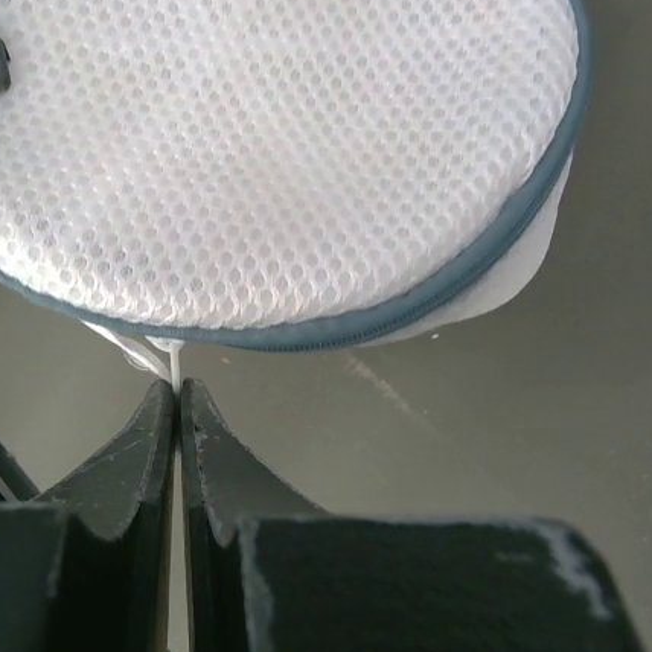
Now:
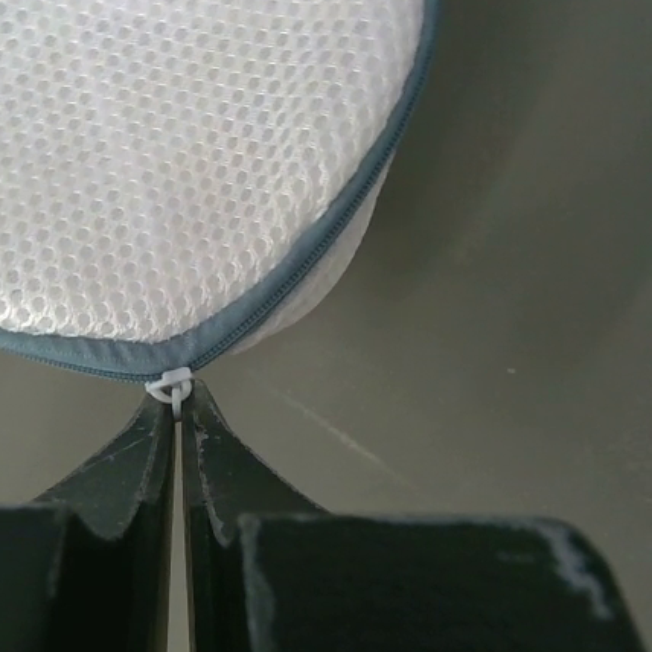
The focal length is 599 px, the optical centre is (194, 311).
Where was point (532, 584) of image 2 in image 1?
on the gripper
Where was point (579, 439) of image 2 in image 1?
out of view
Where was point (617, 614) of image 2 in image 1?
on the gripper
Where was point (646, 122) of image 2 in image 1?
out of view
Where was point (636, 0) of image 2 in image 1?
out of view
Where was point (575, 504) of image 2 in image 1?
out of view
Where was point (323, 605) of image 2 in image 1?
on the gripper
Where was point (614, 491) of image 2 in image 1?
out of view
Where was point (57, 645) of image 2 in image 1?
on the gripper
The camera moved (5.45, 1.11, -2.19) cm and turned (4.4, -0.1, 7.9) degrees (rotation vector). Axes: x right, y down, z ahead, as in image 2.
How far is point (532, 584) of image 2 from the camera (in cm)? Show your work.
In image 1: it moves with the camera, so can't triangulate
Depth ≈ 3.1 cm
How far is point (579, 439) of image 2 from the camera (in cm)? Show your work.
In image 1: out of view, so can't triangulate
Depth ≈ 20.4 cm
